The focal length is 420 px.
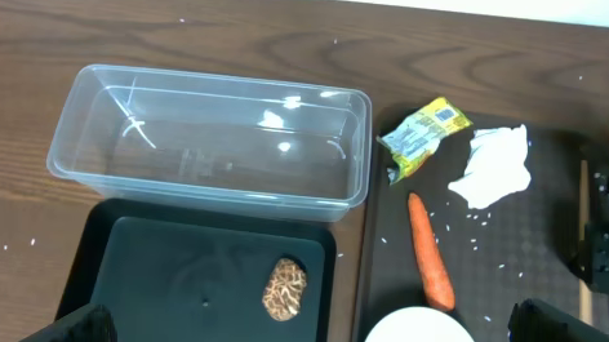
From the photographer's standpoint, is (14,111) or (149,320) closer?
(149,320)

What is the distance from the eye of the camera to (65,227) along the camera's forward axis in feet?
1.60

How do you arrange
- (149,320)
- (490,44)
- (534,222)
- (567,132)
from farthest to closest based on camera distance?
(490,44), (567,132), (534,222), (149,320)

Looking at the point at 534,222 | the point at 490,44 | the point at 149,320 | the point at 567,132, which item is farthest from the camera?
the point at 490,44

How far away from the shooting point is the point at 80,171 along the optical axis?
44.9 cm

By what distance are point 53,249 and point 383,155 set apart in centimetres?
40.3

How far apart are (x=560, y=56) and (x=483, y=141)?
208 millimetres

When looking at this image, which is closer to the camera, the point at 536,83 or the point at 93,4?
the point at 536,83

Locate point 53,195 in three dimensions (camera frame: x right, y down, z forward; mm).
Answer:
(-300, 29, 504)

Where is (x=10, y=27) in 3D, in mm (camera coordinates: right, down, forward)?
(-415, -203, 599)

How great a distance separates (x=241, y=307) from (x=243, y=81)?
244 millimetres

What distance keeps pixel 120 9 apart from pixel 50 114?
0.605 ft

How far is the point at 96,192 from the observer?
0.51m

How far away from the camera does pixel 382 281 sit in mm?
467

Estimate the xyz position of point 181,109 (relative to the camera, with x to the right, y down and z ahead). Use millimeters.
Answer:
(-149, -75, 513)

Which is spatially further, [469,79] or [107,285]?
[469,79]

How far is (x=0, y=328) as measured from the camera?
44.7 centimetres

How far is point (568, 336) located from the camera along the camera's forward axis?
0.07 meters

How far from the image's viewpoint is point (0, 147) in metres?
0.53

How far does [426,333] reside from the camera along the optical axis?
16.35 inches

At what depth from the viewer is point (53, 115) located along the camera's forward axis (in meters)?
0.55

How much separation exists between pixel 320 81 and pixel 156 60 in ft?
0.75

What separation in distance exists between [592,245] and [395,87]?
30.1 cm
